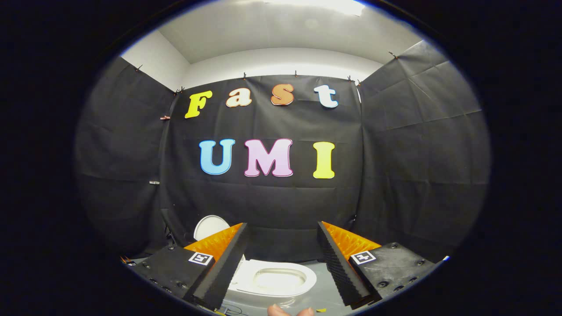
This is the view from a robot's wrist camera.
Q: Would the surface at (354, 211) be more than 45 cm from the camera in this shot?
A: yes
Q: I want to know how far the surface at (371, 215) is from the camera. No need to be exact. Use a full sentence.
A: From the viewpoint of this photo, the surface at (371, 215) is 86 cm away.
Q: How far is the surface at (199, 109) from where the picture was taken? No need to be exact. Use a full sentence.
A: Seen from the camera, the surface at (199, 109) lies at a depth of 112 cm.
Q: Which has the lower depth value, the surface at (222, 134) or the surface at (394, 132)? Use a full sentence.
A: Between the surface at (222, 134) and the surface at (394, 132), the one closer to the camera is the surface at (394, 132).
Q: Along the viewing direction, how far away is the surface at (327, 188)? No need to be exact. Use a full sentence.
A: From where the picture was taken, the surface at (327, 188) is about 101 cm away.
